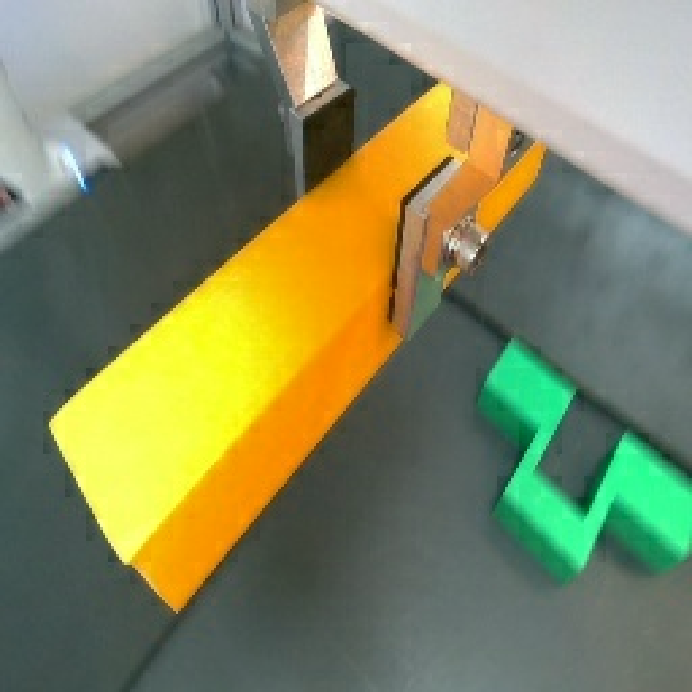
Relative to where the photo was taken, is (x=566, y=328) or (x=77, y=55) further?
(x=77, y=55)

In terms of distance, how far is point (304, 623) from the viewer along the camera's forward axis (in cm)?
29.8

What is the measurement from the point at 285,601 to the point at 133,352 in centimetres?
23.5

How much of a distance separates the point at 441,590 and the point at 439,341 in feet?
0.573

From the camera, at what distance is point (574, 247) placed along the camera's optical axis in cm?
36.8

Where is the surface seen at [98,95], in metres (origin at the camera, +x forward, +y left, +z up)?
(0.636, 0.363, 0.288)

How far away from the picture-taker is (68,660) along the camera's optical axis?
0.256 meters

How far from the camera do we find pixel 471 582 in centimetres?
31.0

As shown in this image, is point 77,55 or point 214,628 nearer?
point 214,628

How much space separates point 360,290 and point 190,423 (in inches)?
2.27

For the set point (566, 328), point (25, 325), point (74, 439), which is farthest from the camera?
point (566, 328)

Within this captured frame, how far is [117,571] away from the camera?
271mm

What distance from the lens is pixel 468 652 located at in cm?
28.9

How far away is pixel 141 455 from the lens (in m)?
0.101

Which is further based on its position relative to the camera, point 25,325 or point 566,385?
point 566,385

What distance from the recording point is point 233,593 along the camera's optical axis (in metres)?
0.307

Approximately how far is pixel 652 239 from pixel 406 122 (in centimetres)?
28.4

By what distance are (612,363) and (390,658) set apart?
267 millimetres

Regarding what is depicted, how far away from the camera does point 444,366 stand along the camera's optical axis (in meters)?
0.399

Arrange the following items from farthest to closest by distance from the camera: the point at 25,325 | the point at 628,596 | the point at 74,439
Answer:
the point at 628,596, the point at 25,325, the point at 74,439

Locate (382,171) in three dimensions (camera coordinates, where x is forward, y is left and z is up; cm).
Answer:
(15.8, -1.7, 5.0)

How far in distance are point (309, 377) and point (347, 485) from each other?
0.776 ft

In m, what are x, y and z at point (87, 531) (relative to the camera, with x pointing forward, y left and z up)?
(0.261, 0.156, -0.085)
